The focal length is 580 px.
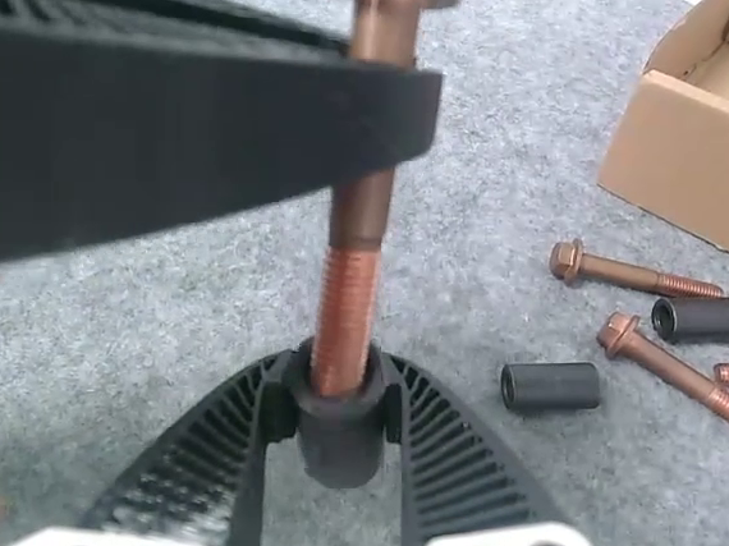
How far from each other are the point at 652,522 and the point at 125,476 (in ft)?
0.616

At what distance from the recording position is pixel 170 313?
0.827 ft

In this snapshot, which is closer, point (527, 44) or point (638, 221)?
point (638, 221)

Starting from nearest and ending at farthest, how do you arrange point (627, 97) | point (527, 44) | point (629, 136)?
point (629, 136), point (627, 97), point (527, 44)

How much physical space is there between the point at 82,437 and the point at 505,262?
19.2 centimetres

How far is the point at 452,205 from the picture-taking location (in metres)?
0.293

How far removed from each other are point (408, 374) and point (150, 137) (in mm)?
81

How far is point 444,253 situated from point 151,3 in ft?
0.694

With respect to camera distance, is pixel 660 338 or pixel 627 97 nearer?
pixel 660 338

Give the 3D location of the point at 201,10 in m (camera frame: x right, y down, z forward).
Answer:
(-0.022, -0.035, 0.077)

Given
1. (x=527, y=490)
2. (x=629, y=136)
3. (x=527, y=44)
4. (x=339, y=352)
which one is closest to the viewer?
(x=527, y=490)

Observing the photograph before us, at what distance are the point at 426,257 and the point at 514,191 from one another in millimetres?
67

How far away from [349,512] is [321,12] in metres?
0.335

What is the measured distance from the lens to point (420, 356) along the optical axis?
0.790ft

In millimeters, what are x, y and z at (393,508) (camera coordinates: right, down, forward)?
(10, 83, 206)

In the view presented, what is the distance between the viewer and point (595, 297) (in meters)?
0.259

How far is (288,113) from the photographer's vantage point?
6.4 centimetres

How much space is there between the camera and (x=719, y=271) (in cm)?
26.8

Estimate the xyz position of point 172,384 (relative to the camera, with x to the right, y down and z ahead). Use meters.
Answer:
(-0.077, 0.044, 0.233)

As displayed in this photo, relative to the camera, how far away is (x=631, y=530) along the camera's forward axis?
0.660 ft

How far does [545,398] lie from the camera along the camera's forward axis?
0.216 meters

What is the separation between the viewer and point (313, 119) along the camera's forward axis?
0.222ft
